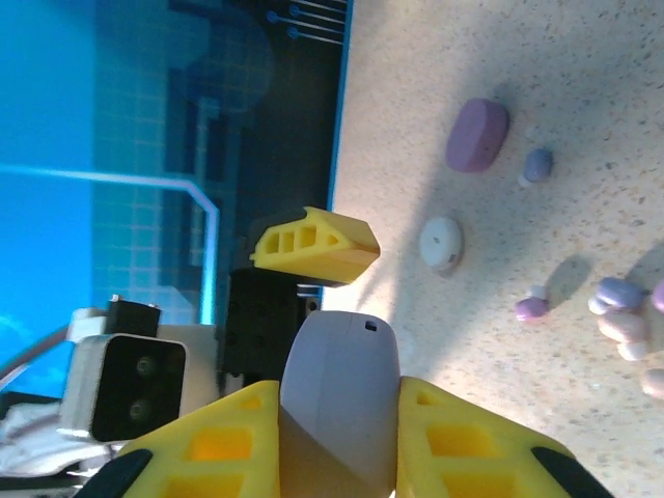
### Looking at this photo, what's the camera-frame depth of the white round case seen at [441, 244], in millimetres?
About 357 mm from the camera.

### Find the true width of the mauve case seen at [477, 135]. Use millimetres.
Roughly 43 mm.

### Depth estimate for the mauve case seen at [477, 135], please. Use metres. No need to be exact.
That's 0.31 m.

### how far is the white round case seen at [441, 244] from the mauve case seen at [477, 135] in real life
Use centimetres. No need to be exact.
Around 10 cm.

